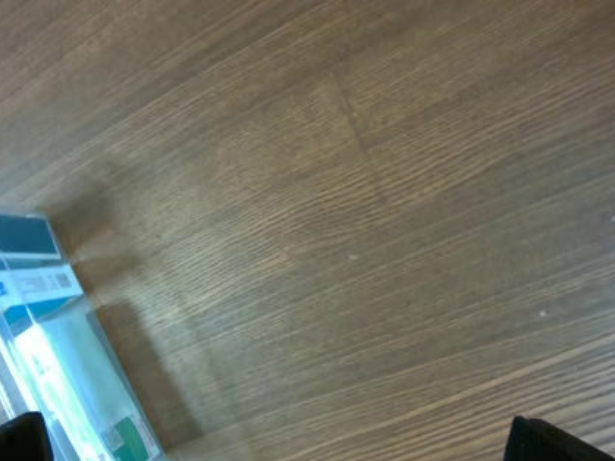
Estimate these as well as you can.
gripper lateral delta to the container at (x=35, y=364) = 16.4 centimetres to the left
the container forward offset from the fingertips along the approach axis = 17.5 centimetres
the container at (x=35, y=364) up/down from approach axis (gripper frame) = 11.4 centimetres down
